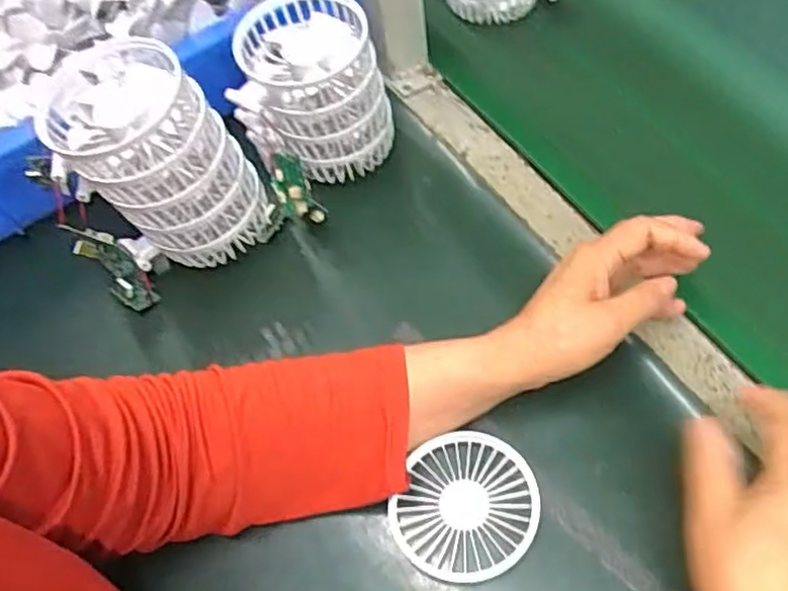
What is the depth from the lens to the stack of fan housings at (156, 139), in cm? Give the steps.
Opposite edges: (77, 53), (224, 264)
Real span across the line of sight ≈ 17.8 cm
Apparent span = √((224 − 77)² + (264 − 53)²) = 257 px
Focal length ≈ 650 px
Distance from the camera = focal length × real span / apparent span = 650 × 17.8 / 257 = 45.0 cm
